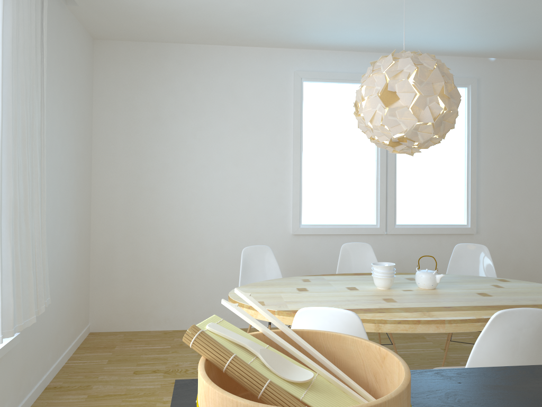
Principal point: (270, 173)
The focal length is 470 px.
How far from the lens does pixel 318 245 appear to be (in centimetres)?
458

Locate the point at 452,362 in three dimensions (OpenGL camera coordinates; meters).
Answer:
(1.43, -1.48, -3.68)

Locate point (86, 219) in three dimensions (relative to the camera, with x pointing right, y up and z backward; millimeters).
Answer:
(-1639, -400, -4150)

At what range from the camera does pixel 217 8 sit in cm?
352

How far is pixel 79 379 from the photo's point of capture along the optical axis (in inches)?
130

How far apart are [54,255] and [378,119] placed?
95.3 inches

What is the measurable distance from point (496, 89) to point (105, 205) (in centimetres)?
406

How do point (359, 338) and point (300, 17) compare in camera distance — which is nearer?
point (359, 338)

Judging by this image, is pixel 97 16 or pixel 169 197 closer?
pixel 97 16

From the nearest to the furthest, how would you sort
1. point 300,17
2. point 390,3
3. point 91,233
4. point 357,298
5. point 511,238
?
1. point 357,298
2. point 390,3
3. point 300,17
4. point 91,233
5. point 511,238

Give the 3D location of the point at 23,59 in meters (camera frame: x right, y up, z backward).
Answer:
(-1.34, 0.62, -2.53)

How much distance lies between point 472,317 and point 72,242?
9.69 feet

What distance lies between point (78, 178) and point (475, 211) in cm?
379

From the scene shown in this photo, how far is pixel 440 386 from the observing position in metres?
1.06

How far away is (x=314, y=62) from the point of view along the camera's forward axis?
460 cm

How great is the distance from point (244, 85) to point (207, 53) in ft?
1.51

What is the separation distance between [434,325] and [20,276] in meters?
2.14

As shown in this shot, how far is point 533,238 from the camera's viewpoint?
487 cm

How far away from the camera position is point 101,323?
4.32 meters

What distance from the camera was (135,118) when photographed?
4.38m

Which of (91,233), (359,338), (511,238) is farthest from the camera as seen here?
(511,238)

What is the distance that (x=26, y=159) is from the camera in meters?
2.53

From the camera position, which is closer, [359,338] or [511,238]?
[359,338]
